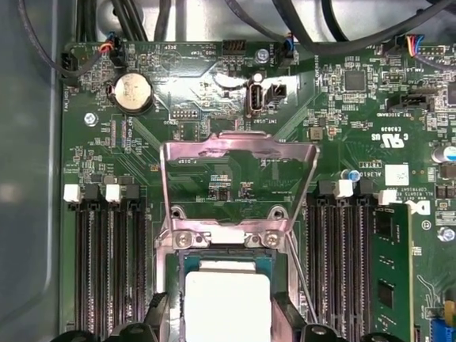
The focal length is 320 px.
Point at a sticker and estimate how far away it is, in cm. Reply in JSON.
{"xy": [395, 173], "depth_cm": 17.2}
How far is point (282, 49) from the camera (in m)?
0.163
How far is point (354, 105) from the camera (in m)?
0.174
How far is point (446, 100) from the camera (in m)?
0.174
